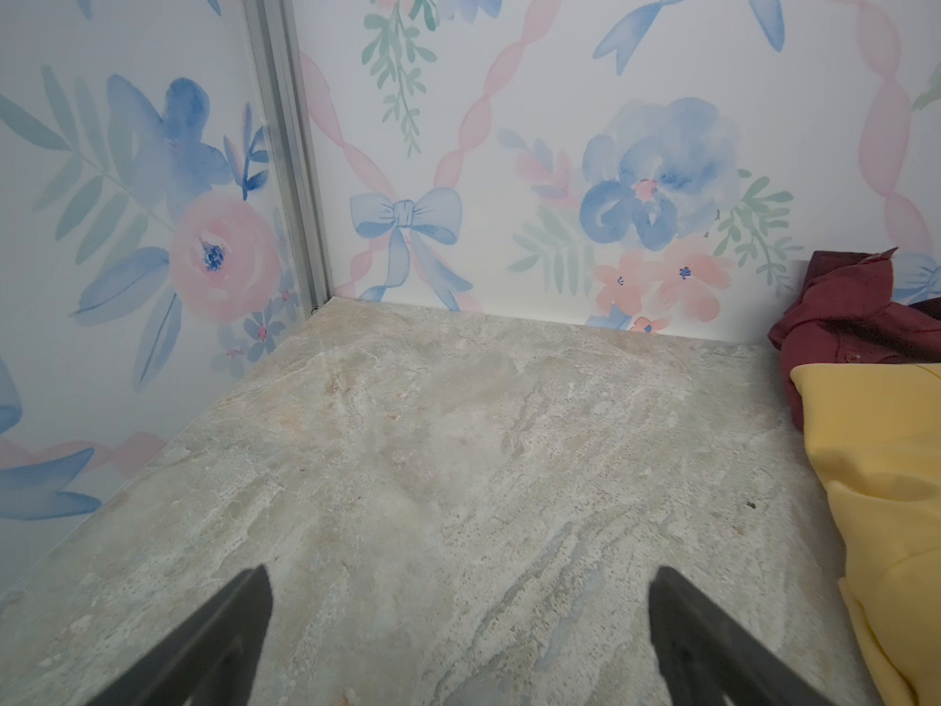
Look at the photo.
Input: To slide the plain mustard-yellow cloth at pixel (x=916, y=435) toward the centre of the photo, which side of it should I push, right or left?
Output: right
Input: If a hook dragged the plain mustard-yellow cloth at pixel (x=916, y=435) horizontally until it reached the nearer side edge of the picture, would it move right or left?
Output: right
